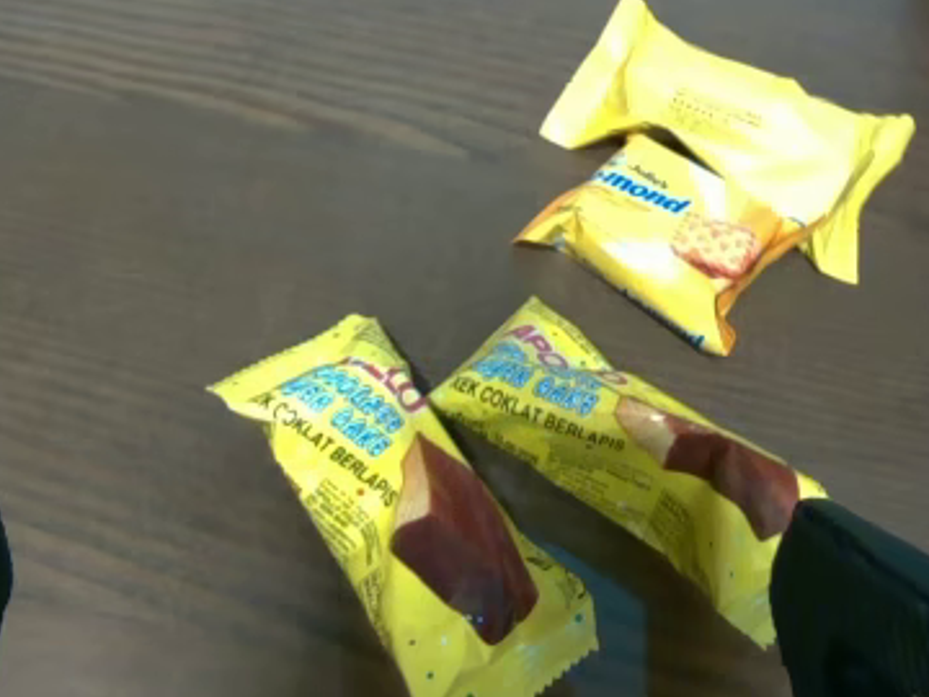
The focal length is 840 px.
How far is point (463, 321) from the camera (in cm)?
26.6
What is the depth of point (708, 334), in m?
0.255
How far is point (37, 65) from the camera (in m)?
0.343
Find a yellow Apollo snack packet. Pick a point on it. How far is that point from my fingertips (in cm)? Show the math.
Where the fingertips would meet: pixel (377, 540), depth ≈ 9.5 cm
Yellow Apollo snack packet: pixel (806, 151), depth ≈ 27.9 cm
Ahead = object depth - fingertip depth = 27.9 - 9.5 = 18.4 cm
Right of the fingertips ≈ 14.1 cm
Down from the fingertips ≈ -6.5 cm
Straight-line distance = sqrt(ahead^2 + right^2 + down^2) = sqrt(18.4^2 + 14.1^2 + (-6.5)^2) = 24.1 cm
